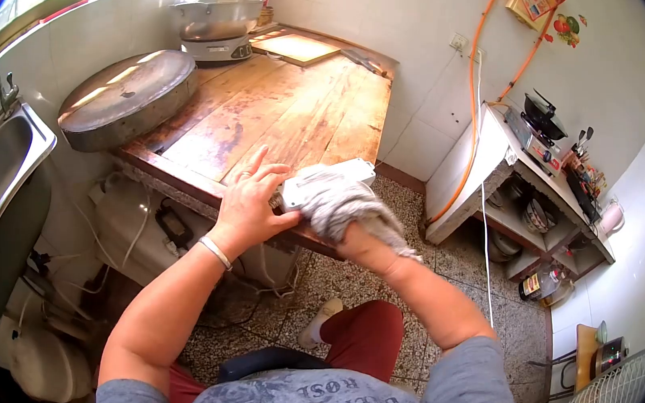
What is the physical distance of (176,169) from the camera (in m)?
0.371

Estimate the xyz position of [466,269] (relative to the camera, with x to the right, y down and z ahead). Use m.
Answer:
(0.894, 0.423, 1.304)

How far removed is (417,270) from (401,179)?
135.8cm

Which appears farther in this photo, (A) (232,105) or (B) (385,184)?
(B) (385,184)

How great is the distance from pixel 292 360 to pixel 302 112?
55.5 cm

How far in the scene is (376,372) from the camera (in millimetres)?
445

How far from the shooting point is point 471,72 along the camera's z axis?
3.379 ft

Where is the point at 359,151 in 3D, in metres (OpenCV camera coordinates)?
(0.079, -0.107, 0.520)

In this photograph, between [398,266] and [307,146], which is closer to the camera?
[398,266]

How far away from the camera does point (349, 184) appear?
382 mm

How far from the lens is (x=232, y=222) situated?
0.313 meters

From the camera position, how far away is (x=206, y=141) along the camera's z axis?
0.434 m

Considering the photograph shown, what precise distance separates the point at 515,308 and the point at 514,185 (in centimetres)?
83.3

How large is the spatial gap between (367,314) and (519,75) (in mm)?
1432

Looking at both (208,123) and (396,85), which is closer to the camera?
(208,123)

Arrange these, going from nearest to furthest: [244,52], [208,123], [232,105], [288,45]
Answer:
[208,123]
[232,105]
[244,52]
[288,45]

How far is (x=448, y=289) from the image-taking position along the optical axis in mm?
310

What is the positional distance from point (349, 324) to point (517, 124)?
1.163 meters

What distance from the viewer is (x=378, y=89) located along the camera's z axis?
78.4cm

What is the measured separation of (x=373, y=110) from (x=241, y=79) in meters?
0.390

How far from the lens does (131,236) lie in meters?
0.520

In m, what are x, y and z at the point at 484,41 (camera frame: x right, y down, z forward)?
(0.855, -0.842, 0.884)

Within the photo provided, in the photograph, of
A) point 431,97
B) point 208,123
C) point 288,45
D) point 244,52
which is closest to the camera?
point 208,123
